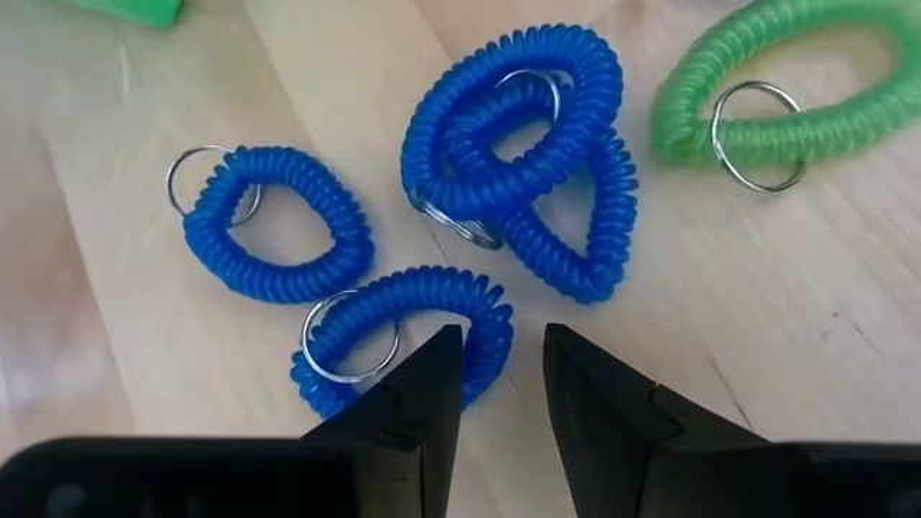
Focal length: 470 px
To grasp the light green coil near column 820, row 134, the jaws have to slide right.
